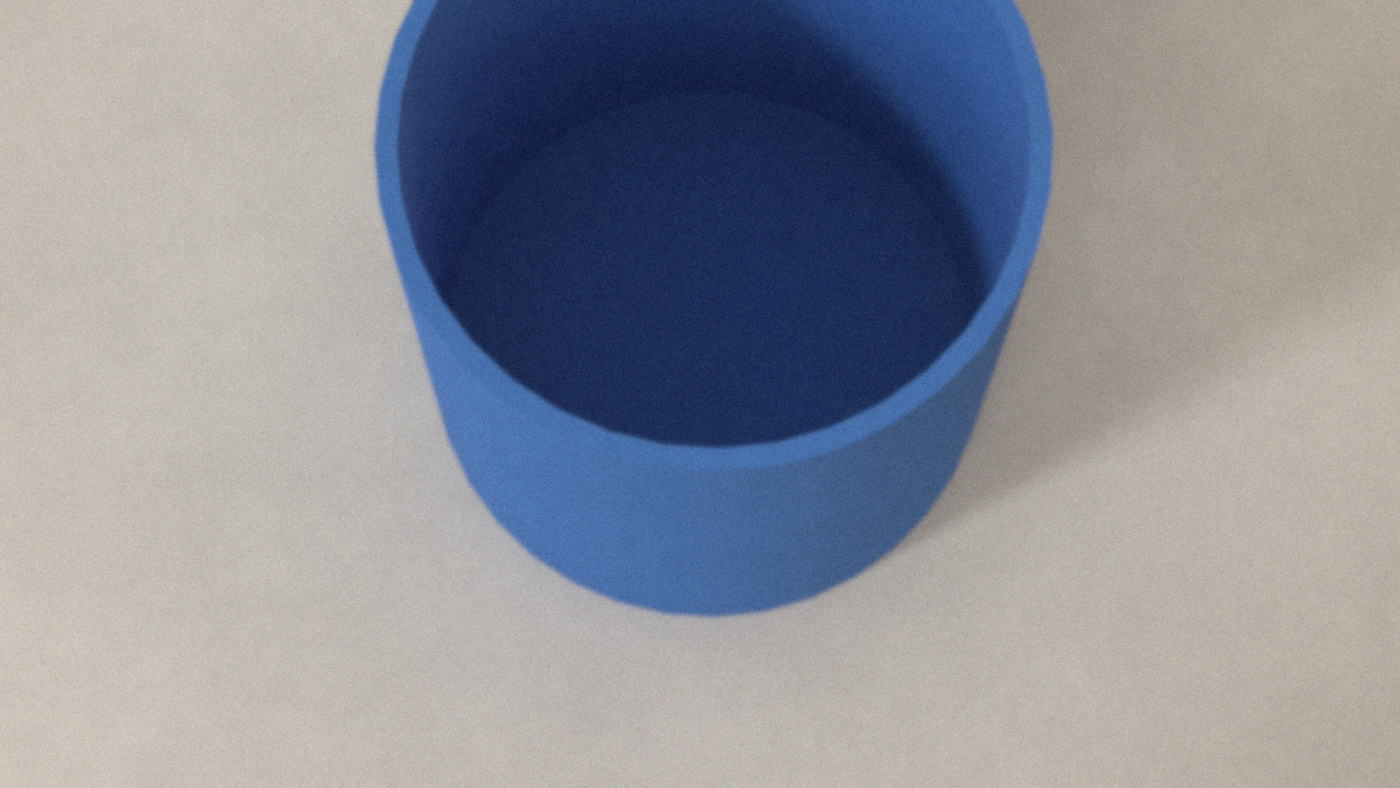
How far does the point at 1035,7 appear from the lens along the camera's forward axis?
541 millimetres

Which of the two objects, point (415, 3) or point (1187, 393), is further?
point (1187, 393)

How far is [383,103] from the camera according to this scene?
0.430m

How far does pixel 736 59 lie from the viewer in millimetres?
517

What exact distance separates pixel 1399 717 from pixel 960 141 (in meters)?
0.116

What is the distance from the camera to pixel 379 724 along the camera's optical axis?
0.510 metres

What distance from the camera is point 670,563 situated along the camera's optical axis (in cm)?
47.6

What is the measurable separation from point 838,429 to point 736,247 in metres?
0.111

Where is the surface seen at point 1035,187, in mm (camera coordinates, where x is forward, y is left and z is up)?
(427, -44, 27)

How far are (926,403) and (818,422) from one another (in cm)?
9.7

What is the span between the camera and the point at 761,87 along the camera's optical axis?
52.7 centimetres

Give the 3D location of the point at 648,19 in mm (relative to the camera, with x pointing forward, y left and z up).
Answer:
(498, 8, 57)

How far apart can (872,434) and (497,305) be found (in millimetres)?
119

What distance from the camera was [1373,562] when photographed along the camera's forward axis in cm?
51.7

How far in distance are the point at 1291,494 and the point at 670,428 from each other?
100 mm

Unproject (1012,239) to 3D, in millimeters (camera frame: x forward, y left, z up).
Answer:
(444, -43, 21)

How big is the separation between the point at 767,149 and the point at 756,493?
0.112 meters

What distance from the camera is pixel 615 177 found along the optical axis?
529 millimetres

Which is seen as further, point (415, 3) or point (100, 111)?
point (100, 111)

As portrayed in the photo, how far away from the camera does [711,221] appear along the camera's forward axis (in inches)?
20.75
